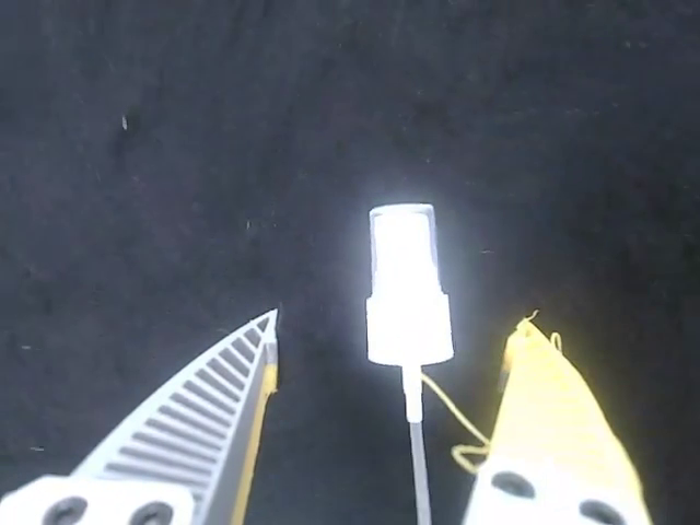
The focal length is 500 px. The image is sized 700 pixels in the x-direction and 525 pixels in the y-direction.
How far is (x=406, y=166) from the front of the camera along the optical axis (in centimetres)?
14.5

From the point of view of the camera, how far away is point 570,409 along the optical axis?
0.316ft

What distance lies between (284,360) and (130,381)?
0.047 m

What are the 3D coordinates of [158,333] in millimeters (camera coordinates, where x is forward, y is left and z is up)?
(149, 54, -23)

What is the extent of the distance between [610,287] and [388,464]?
3.21 inches

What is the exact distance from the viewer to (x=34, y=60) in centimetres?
14.9

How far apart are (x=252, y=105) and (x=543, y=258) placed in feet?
0.311

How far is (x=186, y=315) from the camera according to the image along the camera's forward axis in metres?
0.148

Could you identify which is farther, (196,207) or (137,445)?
(196,207)

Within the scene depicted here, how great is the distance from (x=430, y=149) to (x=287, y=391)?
83 mm

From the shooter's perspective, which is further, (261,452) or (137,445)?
(261,452)

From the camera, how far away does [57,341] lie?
0.150 m

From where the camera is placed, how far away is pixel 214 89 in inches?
5.74

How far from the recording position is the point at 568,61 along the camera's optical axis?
5.69 inches

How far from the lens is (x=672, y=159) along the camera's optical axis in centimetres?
14.3

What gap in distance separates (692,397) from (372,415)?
9.1 cm

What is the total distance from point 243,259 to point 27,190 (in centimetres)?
6.8

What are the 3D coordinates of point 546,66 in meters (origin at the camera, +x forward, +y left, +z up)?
(0.145, -0.060, 0.055)

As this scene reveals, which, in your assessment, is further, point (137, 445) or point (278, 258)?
point (278, 258)

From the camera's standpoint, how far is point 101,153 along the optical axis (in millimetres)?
148

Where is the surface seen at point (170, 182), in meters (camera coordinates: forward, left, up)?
(0.147, 0.049, 0.022)
